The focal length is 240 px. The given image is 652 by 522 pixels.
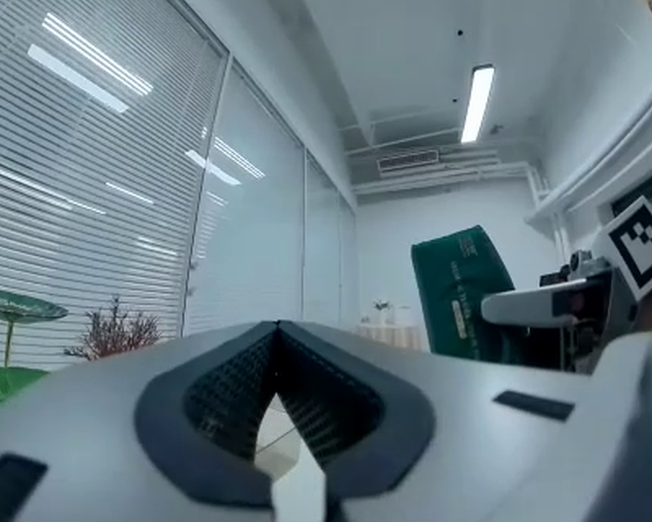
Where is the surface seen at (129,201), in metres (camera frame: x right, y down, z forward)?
(-0.638, -0.171, 0.627)

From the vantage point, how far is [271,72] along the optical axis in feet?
4.96

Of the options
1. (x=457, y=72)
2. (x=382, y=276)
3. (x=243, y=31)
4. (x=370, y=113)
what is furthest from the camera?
(x=382, y=276)

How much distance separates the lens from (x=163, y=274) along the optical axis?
2.545ft

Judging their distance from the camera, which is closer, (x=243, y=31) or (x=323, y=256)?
(x=243, y=31)

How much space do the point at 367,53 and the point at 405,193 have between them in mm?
2634

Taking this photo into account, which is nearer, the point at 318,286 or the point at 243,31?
the point at 243,31

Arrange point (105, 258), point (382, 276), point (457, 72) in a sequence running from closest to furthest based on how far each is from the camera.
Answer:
point (105, 258) → point (457, 72) → point (382, 276)

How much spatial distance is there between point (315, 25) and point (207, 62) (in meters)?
1.50

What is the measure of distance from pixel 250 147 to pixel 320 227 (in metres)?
1.22

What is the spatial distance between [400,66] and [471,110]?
934mm

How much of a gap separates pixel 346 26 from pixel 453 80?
1.59 meters

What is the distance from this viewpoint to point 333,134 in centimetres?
311.8

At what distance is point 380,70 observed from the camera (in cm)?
230.7

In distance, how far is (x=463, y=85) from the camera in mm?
2523

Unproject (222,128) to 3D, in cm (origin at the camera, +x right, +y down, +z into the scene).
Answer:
(-51.5, -66.8, 104.4)

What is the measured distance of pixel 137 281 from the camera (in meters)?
0.68

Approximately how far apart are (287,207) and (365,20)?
198.2cm

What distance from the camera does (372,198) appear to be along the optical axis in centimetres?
441.7

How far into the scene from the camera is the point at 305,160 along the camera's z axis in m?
2.09

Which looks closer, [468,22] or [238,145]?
[238,145]

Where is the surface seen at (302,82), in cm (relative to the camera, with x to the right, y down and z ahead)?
(-18.6, -185.1, 212.8)

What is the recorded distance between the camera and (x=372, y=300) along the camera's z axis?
12.958 ft
